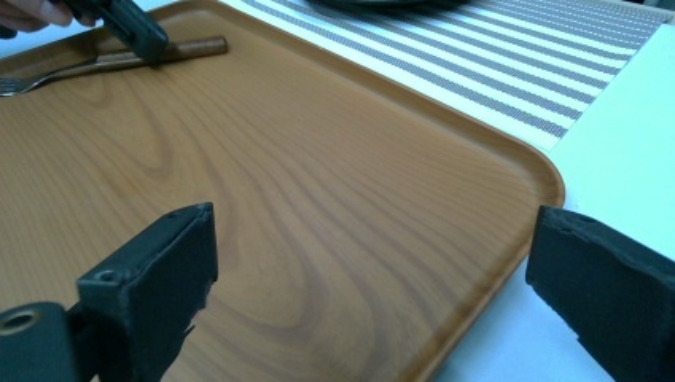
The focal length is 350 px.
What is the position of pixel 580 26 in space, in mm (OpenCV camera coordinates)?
(209, -141, 295)

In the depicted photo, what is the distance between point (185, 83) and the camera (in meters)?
0.260

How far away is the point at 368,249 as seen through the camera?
0.157 meters

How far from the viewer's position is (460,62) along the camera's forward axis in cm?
26.6

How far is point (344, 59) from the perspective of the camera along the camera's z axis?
250mm

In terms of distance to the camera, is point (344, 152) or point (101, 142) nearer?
point (344, 152)

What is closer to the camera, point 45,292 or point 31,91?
point 45,292

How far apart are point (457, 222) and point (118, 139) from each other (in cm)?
21.0

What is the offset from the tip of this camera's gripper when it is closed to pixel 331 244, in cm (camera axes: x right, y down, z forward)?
(-1.1, 1.8, 4.7)

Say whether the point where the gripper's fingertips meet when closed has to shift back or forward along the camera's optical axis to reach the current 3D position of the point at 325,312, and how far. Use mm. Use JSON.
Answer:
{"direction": "forward", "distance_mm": 26}

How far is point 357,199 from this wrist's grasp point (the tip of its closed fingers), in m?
0.064

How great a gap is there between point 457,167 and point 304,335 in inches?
4.57

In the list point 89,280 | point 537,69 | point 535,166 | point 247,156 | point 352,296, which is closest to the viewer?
point 89,280

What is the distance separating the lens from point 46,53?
291 mm

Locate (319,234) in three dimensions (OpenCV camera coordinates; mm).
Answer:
(-8, 21, 163)

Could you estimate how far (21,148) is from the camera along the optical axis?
8.64 inches

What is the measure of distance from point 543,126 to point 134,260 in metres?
0.229

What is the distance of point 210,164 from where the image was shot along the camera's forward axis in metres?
0.200

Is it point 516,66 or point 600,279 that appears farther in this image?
point 516,66

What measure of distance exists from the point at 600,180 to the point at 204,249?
19.9cm

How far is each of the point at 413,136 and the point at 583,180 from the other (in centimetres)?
9.3

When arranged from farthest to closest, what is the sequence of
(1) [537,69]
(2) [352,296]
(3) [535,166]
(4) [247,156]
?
(1) [537,69] > (4) [247,156] > (3) [535,166] > (2) [352,296]

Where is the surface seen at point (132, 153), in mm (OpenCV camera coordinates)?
(-125, -23, 210)

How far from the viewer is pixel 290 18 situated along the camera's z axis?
1.094 ft

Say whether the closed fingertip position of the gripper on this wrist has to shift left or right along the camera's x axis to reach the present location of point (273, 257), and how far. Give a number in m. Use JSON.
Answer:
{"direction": "left", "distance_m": 0.038}

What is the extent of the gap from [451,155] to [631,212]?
8.9cm

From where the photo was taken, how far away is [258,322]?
0.137 metres
